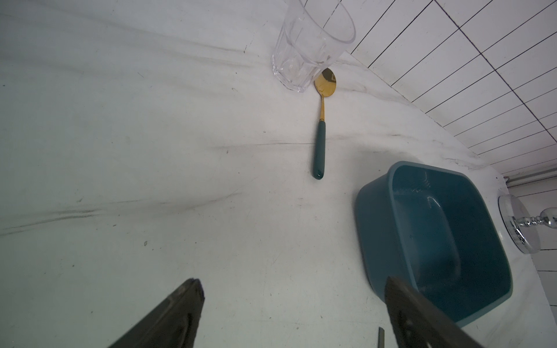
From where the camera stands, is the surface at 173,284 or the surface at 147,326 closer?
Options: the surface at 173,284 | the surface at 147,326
the surface at 147,326
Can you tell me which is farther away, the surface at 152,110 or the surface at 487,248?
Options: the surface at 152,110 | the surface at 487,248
the surface at 487,248
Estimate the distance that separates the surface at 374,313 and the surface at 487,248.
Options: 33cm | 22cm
22cm
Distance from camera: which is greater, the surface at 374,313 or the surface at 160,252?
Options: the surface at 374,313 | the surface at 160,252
the surface at 374,313
